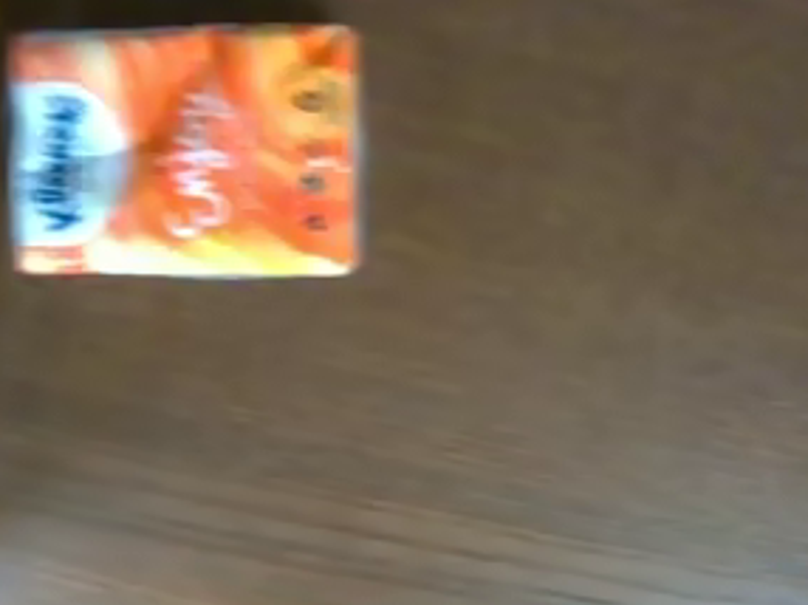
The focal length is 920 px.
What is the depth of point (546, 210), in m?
0.219
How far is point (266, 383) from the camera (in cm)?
23.0
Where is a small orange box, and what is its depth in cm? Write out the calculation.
Pixel: (187, 125)
Endpoints: (12, 151), (360, 151)
Size in the image = 360 - 12 = 348 px
True size ~ 7.5 cm
Distance from the camera = focal length * true size / size in the image = 920 * 7.5 / 348 = 19.8 cm
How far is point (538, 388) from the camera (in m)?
0.226
